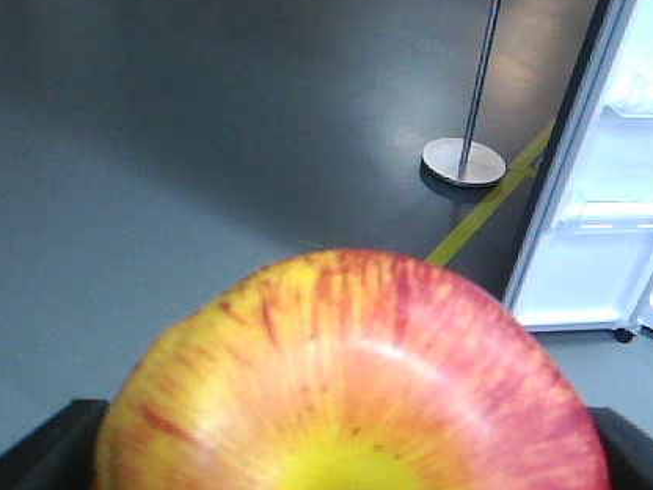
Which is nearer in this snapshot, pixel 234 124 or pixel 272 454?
pixel 272 454

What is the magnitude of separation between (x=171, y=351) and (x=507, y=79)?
3111 millimetres

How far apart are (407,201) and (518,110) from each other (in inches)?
32.44

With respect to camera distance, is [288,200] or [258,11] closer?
[288,200]

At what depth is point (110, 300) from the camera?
1.818 meters

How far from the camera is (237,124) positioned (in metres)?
2.536

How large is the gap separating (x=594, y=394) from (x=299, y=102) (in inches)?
57.34

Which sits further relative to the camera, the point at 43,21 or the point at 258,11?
the point at 258,11

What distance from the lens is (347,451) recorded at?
0.308ft

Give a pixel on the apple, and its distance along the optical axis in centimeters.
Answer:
(349, 448), 9.4 centimeters

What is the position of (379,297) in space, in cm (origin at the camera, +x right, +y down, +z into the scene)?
(0.7, 0.7, 10.2)

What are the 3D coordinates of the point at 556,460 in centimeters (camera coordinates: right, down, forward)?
(2.9, 2.7, 9.6)

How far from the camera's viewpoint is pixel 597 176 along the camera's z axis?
1530mm

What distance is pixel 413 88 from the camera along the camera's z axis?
9.485 feet

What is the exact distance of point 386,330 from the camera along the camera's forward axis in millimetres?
99

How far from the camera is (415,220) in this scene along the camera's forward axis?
2.210m

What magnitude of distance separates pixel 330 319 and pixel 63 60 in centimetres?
286.8

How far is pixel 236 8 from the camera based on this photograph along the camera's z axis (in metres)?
3.310
